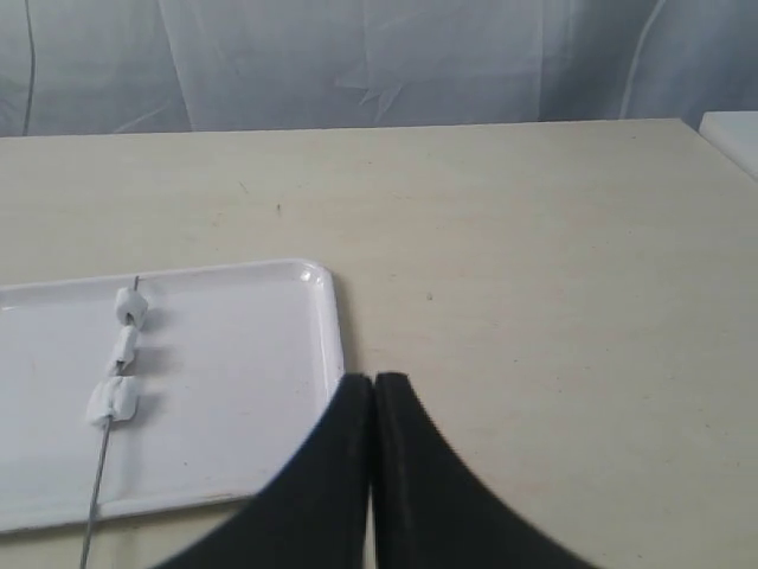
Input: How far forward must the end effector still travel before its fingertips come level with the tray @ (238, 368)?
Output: 21.1 cm
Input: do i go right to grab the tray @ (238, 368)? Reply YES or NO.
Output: NO
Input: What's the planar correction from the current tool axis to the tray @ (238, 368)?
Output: 8.2 cm left and 11.4 cm down
